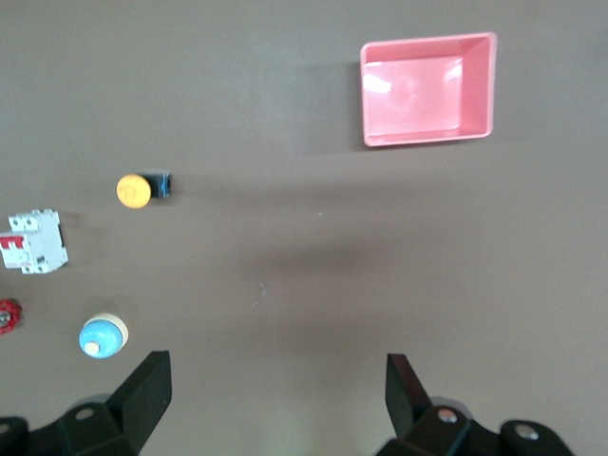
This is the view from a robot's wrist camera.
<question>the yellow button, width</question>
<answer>39 millimetres</answer>
